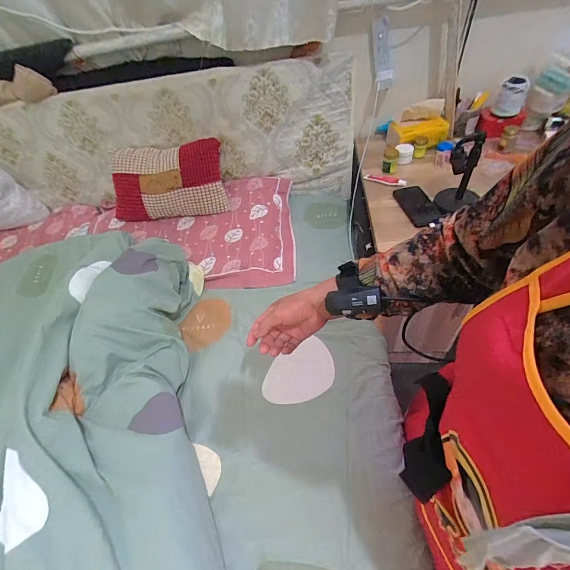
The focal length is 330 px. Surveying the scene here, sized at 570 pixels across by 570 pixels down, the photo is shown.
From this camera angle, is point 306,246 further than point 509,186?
Yes

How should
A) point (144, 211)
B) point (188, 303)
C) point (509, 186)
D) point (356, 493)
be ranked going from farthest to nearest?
point (144, 211) → point (188, 303) → point (356, 493) → point (509, 186)

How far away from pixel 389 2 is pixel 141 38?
745 millimetres

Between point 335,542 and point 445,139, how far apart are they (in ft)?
3.78

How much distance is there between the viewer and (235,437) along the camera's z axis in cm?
71.5

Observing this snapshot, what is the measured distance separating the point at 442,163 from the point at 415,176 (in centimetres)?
9.0

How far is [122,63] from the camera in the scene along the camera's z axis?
1.08m

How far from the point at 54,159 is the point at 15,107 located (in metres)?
0.18

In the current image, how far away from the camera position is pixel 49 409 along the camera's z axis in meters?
0.65

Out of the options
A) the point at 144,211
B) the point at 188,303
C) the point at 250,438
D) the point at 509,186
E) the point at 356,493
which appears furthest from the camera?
the point at 144,211

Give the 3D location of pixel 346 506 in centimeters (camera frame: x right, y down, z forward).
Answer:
(11.0, 41.3, 61.5)

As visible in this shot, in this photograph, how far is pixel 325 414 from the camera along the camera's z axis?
72.4 cm

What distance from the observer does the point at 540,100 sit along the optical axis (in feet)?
3.41

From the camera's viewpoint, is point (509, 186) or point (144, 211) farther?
point (144, 211)

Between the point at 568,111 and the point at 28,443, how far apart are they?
1.68 m

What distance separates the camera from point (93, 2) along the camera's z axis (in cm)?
91.7

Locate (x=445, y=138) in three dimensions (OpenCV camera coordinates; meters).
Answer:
(0.516, -0.477, 1.111)

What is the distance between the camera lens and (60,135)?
1.11 m

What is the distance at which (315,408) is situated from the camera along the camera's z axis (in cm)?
73.7

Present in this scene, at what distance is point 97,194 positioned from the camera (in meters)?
1.28

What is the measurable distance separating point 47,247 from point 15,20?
2.343ft

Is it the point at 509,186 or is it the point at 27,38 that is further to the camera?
the point at 27,38

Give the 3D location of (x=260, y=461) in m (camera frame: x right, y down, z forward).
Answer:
(-0.054, 0.368, 0.675)
